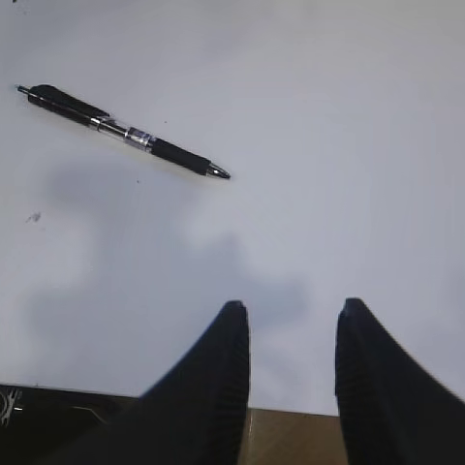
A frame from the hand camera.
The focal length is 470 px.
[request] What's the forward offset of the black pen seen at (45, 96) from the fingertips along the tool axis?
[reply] 21.6 cm
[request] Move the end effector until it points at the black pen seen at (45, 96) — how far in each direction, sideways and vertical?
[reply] 15.4 cm to the left and 1.5 cm up
